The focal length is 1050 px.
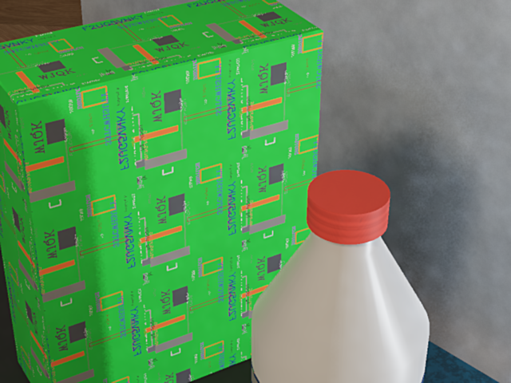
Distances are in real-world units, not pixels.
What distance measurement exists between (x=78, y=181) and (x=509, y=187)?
0.709 m

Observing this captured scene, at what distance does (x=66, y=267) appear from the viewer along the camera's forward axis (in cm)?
50.0

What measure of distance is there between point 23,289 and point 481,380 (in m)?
0.727

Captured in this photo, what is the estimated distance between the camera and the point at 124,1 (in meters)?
1.473

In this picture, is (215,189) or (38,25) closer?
(215,189)

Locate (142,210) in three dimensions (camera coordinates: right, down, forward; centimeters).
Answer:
(-5.4, 0.9, 50.7)

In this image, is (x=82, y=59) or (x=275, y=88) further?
(x=275, y=88)

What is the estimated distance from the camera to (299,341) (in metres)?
0.390

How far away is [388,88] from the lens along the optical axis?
1.170m

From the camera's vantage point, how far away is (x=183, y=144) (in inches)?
19.71

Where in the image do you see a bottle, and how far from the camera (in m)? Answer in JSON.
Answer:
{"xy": [341, 297], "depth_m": 0.384}

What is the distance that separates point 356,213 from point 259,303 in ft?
0.217

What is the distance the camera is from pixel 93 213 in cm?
49.3

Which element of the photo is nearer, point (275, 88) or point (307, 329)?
point (307, 329)

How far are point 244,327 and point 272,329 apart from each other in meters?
0.187

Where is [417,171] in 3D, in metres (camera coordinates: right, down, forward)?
(0.183, -0.023, 1.186)

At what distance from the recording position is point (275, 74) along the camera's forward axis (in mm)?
509

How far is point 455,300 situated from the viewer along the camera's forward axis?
122.1 centimetres
